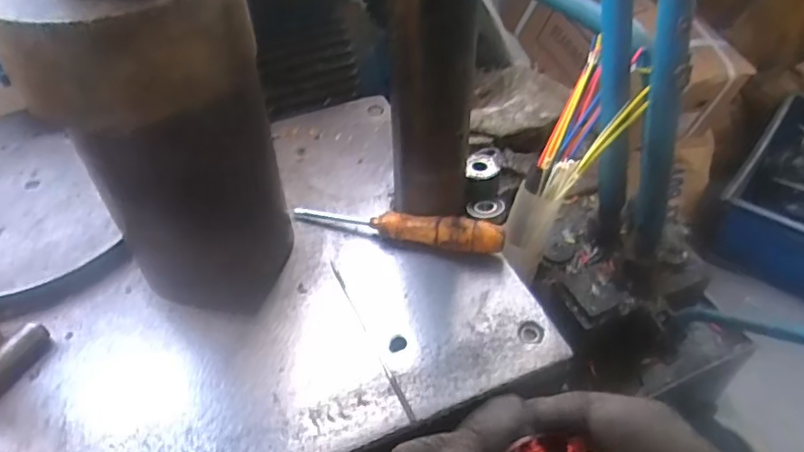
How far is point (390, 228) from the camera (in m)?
0.513
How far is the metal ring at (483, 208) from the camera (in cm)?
53.7
